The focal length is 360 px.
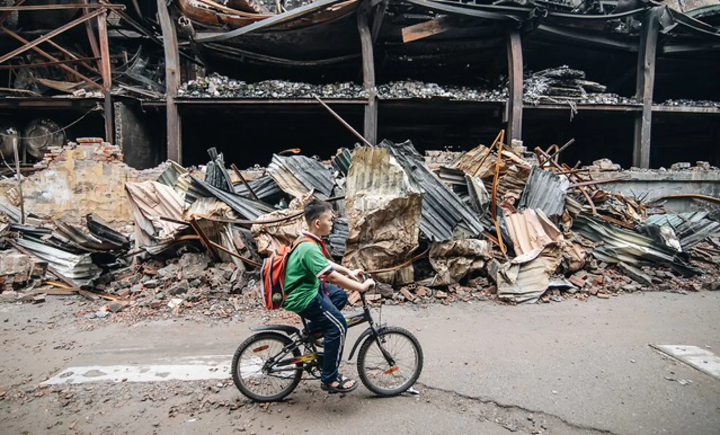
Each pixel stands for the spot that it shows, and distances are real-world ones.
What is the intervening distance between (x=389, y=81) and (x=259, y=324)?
9.45 metres

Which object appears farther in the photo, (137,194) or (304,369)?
(137,194)

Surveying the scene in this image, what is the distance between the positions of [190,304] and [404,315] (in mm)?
2892

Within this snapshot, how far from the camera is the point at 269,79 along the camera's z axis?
11531mm

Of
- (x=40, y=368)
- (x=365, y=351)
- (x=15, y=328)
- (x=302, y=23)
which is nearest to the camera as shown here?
(x=365, y=351)

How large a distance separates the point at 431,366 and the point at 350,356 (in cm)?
96

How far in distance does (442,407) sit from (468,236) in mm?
3071

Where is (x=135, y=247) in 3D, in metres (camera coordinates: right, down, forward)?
(-3.92, 0.52, 6.28)

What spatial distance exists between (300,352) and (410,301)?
2529 mm

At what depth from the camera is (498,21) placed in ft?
30.5

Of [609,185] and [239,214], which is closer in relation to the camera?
[239,214]

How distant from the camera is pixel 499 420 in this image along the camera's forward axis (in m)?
2.61

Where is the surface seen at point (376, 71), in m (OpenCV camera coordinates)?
(0.51, -4.60, 11.30)

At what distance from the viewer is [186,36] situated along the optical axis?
9383 millimetres

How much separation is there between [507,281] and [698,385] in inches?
88.5

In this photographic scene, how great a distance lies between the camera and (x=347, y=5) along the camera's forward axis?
855cm

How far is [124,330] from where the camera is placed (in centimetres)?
427

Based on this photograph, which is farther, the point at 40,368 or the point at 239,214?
the point at 239,214

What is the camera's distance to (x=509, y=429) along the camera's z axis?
2512 millimetres

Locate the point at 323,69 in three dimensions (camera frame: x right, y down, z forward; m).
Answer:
(-1.11, -4.47, 10.87)

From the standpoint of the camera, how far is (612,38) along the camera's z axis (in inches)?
397

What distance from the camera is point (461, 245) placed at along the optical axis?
209 inches

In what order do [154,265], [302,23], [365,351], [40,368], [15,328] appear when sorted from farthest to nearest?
[302,23], [154,265], [15,328], [40,368], [365,351]
